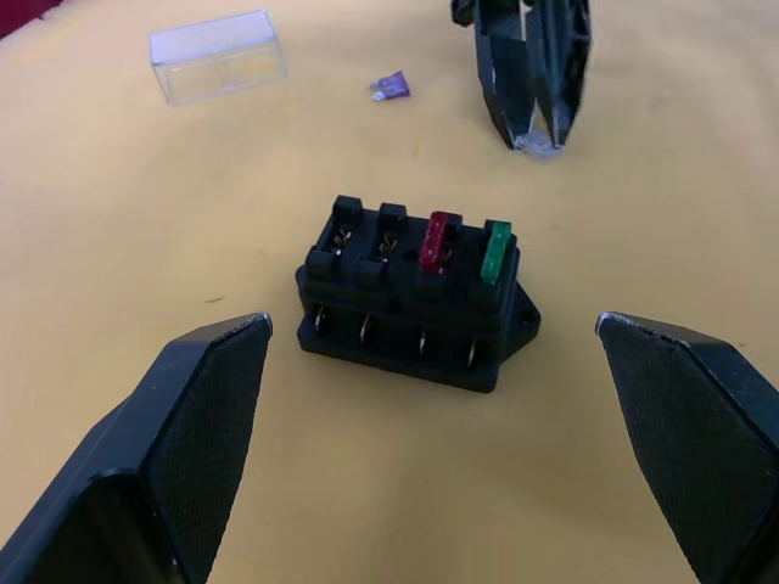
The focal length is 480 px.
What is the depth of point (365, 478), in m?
0.135
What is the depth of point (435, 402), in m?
0.153
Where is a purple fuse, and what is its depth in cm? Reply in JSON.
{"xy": [391, 88], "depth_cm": 24.8}
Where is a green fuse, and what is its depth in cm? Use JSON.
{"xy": [493, 252], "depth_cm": 13.2}
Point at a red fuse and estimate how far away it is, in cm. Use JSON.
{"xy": [436, 239], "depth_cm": 13.7}
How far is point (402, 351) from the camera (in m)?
0.149
